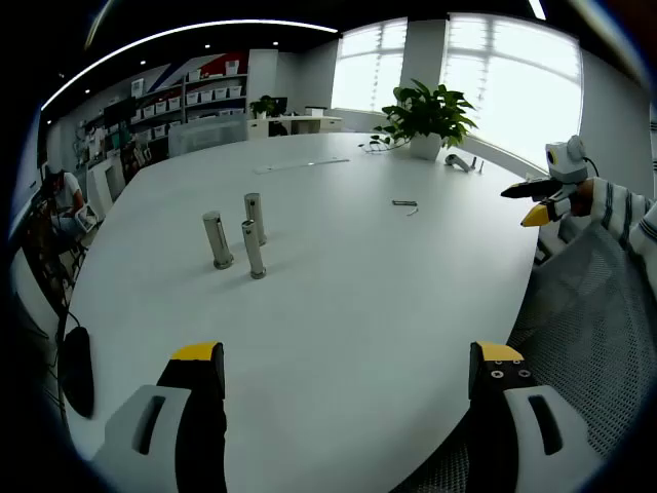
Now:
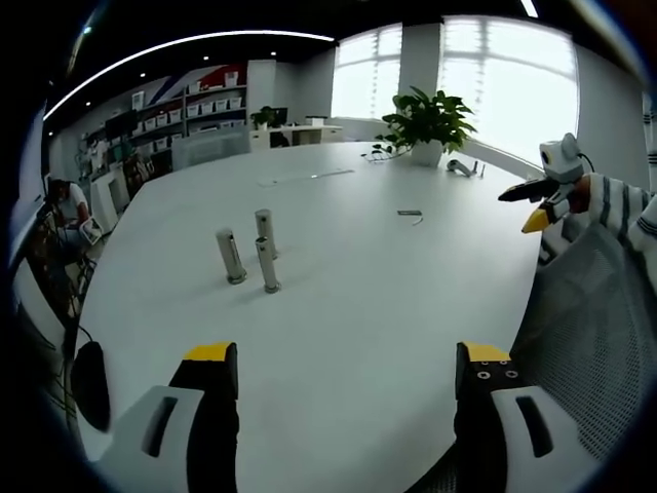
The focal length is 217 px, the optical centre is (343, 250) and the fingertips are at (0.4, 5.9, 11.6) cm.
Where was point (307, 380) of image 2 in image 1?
[293, 370]
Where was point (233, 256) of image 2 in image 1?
[220, 240]
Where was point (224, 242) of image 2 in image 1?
[211, 226]
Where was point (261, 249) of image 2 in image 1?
[247, 232]
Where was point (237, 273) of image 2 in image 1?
[224, 258]
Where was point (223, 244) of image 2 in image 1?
[210, 228]
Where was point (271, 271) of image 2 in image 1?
[258, 257]
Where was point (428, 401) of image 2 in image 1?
[429, 397]
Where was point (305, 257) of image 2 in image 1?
[297, 243]
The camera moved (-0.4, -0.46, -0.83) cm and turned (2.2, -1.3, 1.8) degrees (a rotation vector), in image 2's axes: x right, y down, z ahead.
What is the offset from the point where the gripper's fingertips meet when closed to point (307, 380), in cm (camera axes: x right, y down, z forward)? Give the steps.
In image 1: (293, 370)
Lens distortion: too large to triangulate
Estimated depth ≈ 15.0 cm
Right of the camera ≈ -2.9 cm
Down from the camera ≈ 10.4 cm
From the fingertips = (right, down, depth) − fingertips = (-2.9, 10.4, 15.0) − (0.4, 5.9, 11.6) = (-3.3, 4.5, 3.4) cm
Between the fingers? no
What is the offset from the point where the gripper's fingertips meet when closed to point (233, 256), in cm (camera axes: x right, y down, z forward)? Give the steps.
In image 1: (220, 240)
Lens distortion: too large to triangulate
Estimated depth ≈ 21.7 cm
Right of the camera ≈ -12.1 cm
Down from the camera ≈ 0.6 cm
From the fingertips = (right, down, depth) − fingertips = (-12.1, 0.6, 21.7) − (0.4, 5.9, 11.6) = (-12.5, -5.3, 10.1) cm
Between the fingers? no
